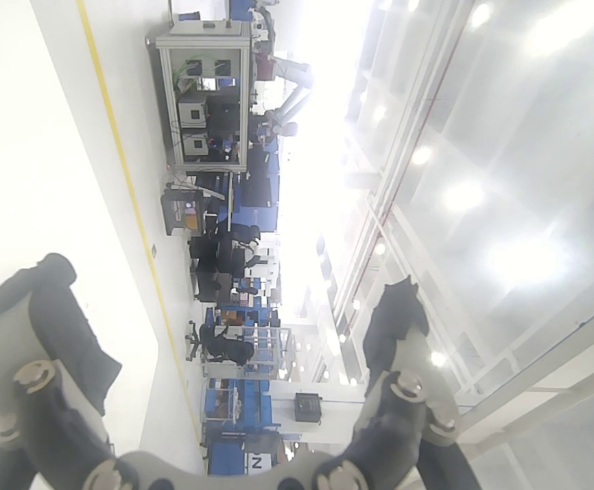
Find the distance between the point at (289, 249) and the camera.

704.0 centimetres, roughly.

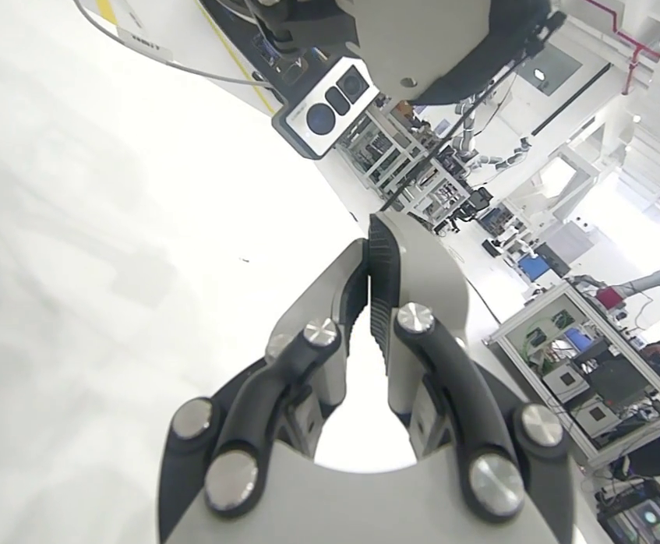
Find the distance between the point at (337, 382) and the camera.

9.0 centimetres, roughly.

